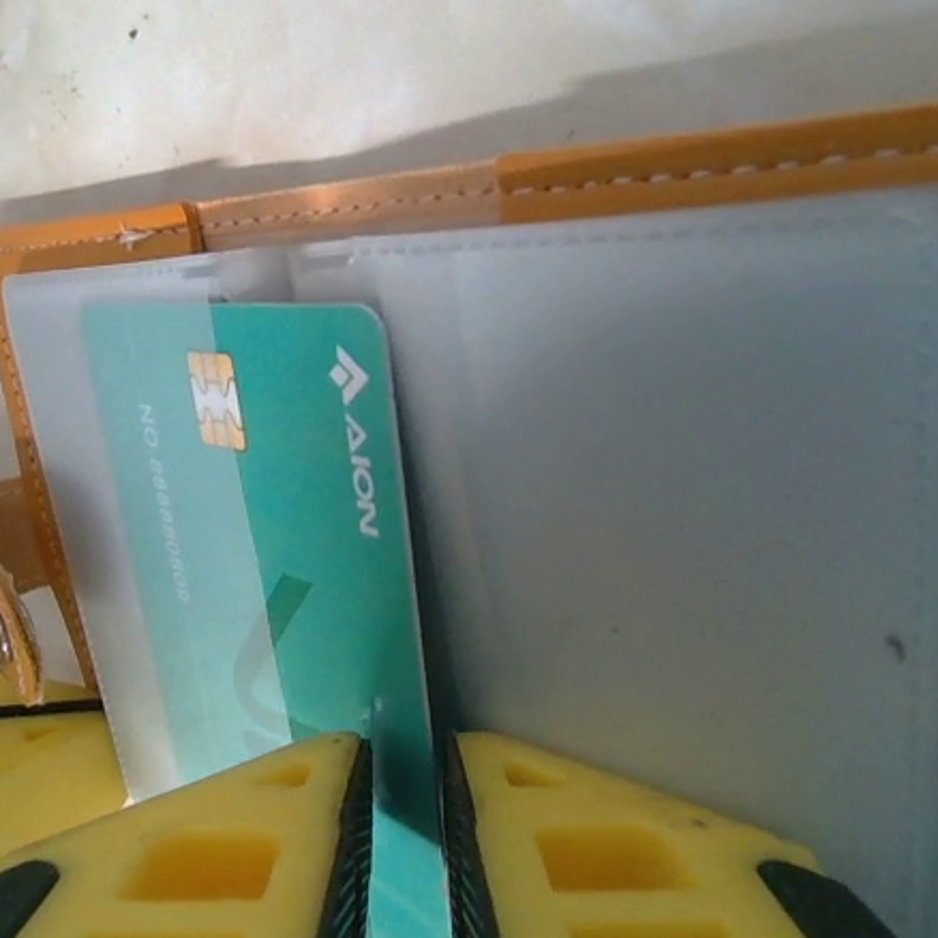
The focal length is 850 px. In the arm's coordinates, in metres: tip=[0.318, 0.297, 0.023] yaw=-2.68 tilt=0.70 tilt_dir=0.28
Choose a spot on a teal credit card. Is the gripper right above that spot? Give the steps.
Teal credit card: pixel (281, 575)
Spot straight below the gripper: (410, 772)
Offset right in the picture ≈ -0.016 m
Offset up in the picture ≈ 0.020 m
Picture right, in the arm's axes = (cos(yaw), sin(yaw)) = (cos(-2.68), sin(-2.68)) = (-0.895, -0.445)
Picture up, in the arm's axes = (-sin(yaw), cos(yaw)) = (0.445, -0.895)
Move = offset right · picture right + offset up · picture up = -0.016 · (-0.895, -0.445) + 0.020 · (0.445, -0.895) = (0.023, -0.011) m
New position = tip + move = (0.318, 0.297) + (0.023, -0.011) = (0.341, 0.286) m
Distance to move = √(0.023² + (-0.011)²) = 0.025 m
Lined up (within 0.02 m)? 0.025 ≥ 0.02, so no
